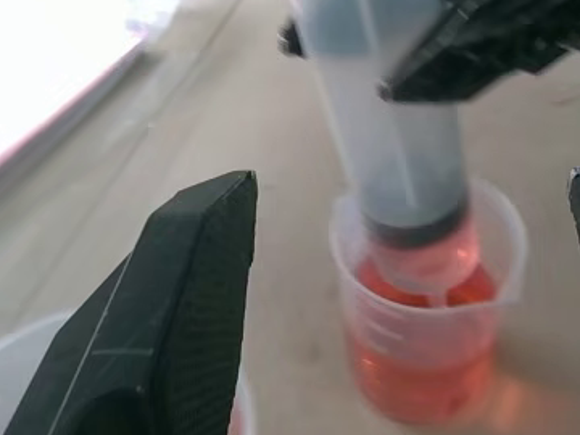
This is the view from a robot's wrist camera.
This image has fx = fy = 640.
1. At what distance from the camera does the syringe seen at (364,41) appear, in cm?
17.1
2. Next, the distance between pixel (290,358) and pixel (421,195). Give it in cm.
12.5
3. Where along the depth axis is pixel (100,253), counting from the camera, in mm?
369
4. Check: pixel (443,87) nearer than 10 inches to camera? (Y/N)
Y.
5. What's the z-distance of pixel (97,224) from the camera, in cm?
38.5
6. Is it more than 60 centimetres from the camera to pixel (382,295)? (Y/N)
N.
